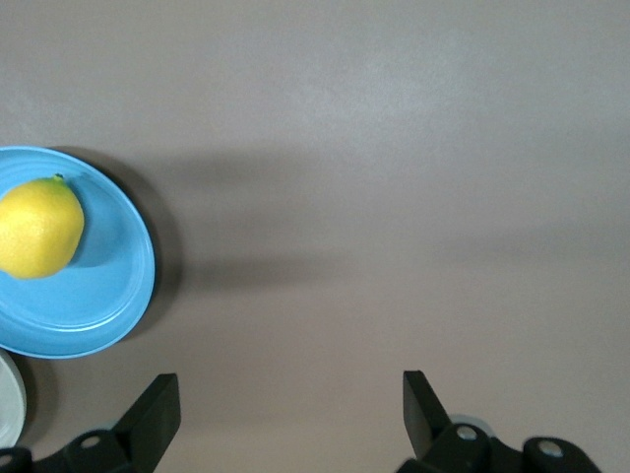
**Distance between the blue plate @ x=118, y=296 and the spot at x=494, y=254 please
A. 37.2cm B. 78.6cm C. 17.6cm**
A.

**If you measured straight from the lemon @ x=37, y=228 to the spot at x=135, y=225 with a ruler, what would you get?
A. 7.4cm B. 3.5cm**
A.

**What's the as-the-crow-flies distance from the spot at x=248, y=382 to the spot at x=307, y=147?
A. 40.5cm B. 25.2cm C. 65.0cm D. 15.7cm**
B.

